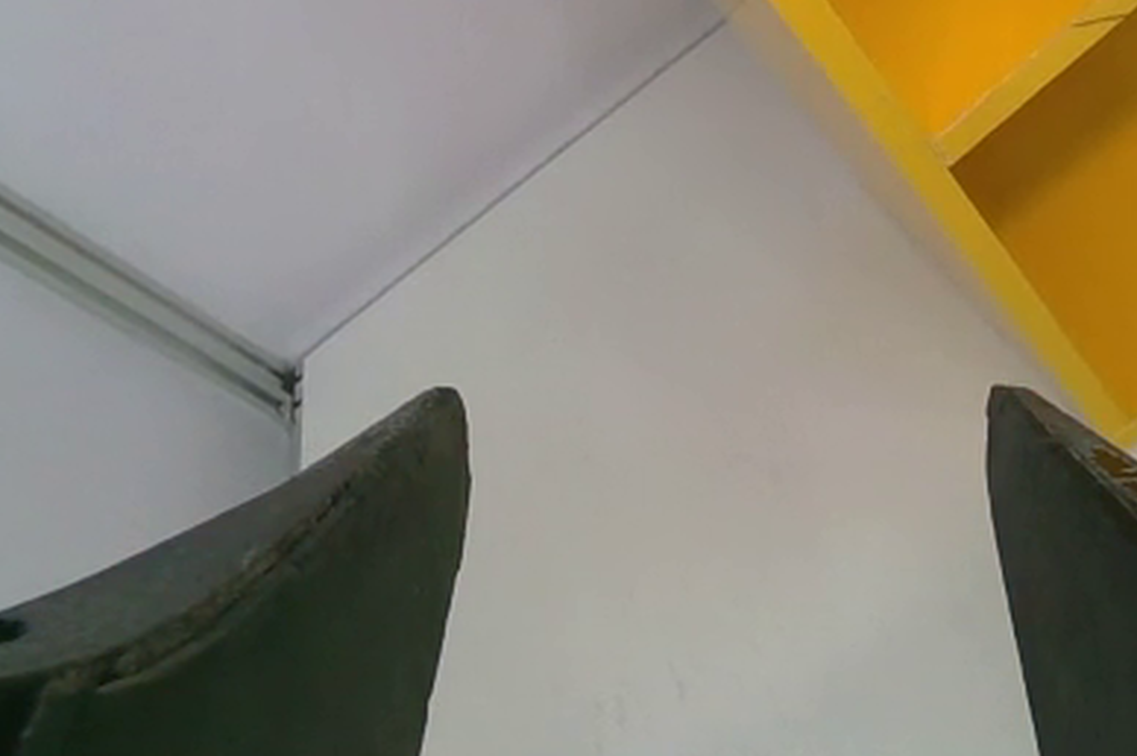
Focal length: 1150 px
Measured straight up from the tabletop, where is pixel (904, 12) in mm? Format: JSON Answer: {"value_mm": 192}
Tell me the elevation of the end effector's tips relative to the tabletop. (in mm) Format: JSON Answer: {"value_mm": 307}
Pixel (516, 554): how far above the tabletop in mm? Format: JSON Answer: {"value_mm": 0}
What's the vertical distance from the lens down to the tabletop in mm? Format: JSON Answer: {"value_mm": 410}
